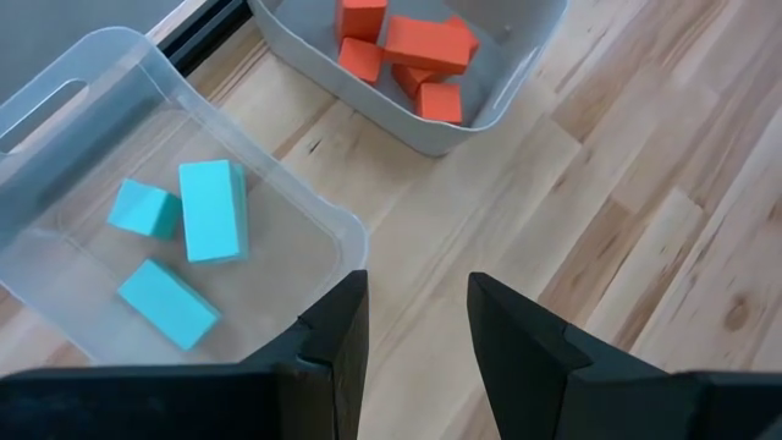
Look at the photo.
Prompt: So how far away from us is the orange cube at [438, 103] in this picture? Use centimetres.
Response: The orange cube at [438, 103] appears at a camera distance of 29.0 centimetres.

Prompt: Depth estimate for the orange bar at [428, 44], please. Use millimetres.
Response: The estimated depth of the orange bar at [428, 44] from the camera is 277 millimetres.

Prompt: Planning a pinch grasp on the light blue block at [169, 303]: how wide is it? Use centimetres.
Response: The light blue block at [169, 303] is roughly 3.2 centimetres across.

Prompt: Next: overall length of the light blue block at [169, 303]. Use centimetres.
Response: From one end to the other, the light blue block at [169, 303] is roughly 6.0 centimetres.

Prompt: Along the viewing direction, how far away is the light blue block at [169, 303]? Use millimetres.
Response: Along the camera's viewing axis, the light blue block at [169, 303] is 255 millimetres out.

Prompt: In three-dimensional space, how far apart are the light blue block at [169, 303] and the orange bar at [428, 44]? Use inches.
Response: The distance from the light blue block at [169, 303] to the orange bar at [428, 44] is 9.7 inches.

